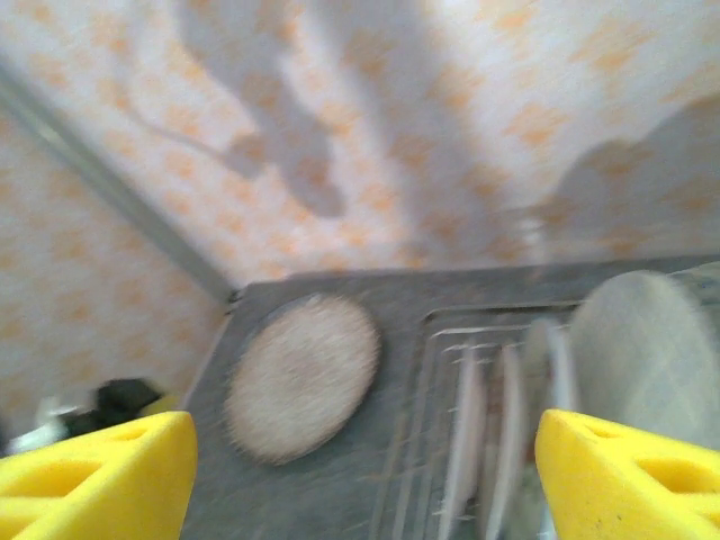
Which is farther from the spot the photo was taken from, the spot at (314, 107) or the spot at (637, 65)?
spot at (314, 107)
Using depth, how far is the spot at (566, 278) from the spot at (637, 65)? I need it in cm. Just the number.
27
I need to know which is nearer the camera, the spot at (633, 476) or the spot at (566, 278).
spot at (633, 476)
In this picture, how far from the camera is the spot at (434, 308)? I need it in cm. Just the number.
64
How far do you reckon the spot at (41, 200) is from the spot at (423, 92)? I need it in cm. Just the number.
57
